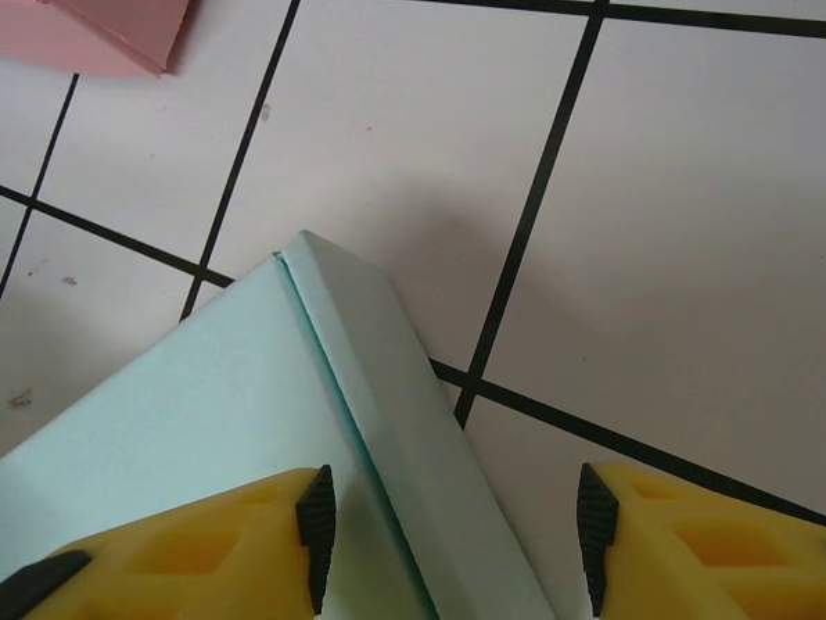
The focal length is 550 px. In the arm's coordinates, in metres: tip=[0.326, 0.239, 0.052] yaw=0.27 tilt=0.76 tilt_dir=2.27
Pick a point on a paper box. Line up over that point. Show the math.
Paper box: at (78, 13)
Going straight down, the gripper lands at: (519, 470)
Gap right in the picture ≈ -0.115 m
Gap up in the picture ≈ 0.131 m
Picture right, in the arm's axes = (cos(yaw), sin(yaw)) = (cos(0.27), sin(0.27)) = (0.964, 0.267)
Picture up, in the arm's axes = (-sin(yaw), cos(yaw)) = (-0.267, 0.964)
Move = gap right × picture right + gap up × picture up = -0.115 × (0.964, 0.267) + 0.131 × (-0.267, 0.964) = (-0.146, 0.096) m
New position = tip + move = (0.326, 0.239) + (-0.146, 0.096) = (0.180, 0.335) m
Distance to move = √((-0.146)² + 0.096²) = 0.175 m
Lined up before moving (within 0.02 m)? 0.175 ≥ 0.02, so no
